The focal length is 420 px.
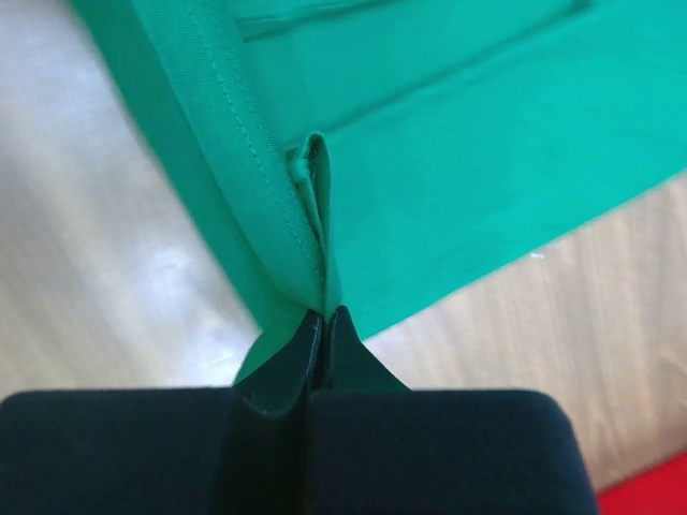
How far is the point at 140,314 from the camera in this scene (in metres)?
0.216

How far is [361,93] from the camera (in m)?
0.206

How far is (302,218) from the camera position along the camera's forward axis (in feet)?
0.504

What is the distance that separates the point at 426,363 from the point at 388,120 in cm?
14.3

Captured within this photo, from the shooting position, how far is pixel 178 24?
0.513ft

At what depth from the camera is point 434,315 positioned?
24.9 cm

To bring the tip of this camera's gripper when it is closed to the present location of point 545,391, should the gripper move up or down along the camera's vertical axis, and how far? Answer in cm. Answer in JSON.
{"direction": "down", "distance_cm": 6.8}

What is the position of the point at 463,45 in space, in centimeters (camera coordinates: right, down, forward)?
(5.9, -10.7, 21.0)

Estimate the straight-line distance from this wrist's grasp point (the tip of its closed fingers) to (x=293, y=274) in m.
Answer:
0.020

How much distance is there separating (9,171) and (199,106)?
10.2 centimetres

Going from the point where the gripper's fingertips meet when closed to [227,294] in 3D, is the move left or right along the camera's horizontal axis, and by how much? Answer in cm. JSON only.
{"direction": "left", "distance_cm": 5.7}

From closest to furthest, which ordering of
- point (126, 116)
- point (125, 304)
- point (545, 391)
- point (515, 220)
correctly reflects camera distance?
point (126, 116)
point (125, 304)
point (515, 220)
point (545, 391)

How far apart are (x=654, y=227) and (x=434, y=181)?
0.507 ft

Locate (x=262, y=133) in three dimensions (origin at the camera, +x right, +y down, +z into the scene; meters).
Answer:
(-0.033, -0.050, 0.166)

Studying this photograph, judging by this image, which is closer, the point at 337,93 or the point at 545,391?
the point at 337,93

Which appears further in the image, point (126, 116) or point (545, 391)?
point (545, 391)

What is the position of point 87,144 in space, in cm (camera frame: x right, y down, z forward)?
(-11.9, -5.3, 19.2)

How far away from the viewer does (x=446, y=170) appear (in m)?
0.224

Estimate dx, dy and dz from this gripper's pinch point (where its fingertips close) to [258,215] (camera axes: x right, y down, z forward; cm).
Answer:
(-2.6, -3.6, 0.6)

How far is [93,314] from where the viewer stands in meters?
0.212

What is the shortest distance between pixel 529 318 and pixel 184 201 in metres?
0.212

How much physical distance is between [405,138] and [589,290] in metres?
0.157

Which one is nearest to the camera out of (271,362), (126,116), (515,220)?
(271,362)

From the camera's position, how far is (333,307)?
5.68 inches

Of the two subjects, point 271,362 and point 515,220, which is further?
point 515,220

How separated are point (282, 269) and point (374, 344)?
0.365ft

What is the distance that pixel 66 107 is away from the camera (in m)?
0.187
